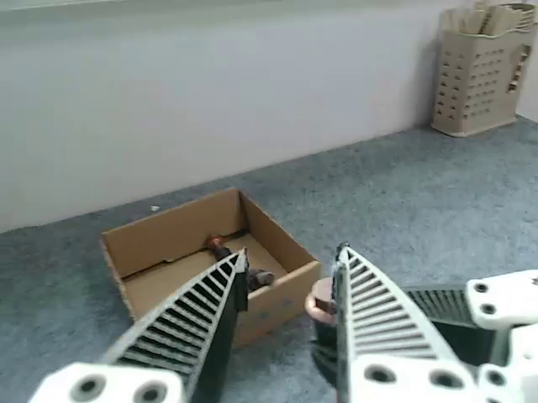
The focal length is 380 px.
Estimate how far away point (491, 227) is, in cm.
43.1
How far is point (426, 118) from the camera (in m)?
0.686
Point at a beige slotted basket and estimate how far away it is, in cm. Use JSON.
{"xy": [483, 70], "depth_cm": 58.0}
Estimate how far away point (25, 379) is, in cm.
30.1
